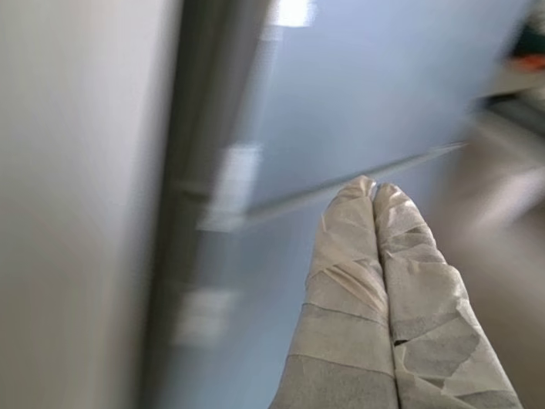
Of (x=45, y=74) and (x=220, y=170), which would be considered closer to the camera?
(x=45, y=74)

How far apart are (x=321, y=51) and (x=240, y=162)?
5.62 inches

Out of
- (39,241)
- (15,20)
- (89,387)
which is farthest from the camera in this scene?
(89,387)

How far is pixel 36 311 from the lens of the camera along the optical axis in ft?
1.820

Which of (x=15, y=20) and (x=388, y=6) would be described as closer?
(x=15, y=20)

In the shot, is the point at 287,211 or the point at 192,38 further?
the point at 287,211

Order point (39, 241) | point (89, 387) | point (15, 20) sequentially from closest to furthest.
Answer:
point (15, 20)
point (39, 241)
point (89, 387)

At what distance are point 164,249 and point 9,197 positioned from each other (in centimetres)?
16.9

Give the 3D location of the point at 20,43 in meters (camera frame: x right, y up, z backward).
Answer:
(-0.182, 0.117, -0.398)

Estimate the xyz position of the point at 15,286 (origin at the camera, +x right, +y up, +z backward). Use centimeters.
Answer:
(-25.0, -8.1, -52.5)

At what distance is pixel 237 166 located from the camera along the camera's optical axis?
21.97 inches

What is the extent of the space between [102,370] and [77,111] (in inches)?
14.06

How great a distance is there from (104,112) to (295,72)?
186 mm

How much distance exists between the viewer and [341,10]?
50.0cm

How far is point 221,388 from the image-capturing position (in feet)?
2.572

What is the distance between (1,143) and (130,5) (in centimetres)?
15.1

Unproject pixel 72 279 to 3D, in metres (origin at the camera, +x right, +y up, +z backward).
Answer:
(-0.205, -0.078, -0.552)

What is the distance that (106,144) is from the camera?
47.9cm

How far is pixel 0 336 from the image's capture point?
55.3 centimetres

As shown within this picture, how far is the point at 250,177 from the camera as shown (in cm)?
57.5

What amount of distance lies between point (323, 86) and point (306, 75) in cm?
2.8

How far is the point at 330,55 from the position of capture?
0.527m

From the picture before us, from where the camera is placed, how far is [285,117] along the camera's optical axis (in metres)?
0.548
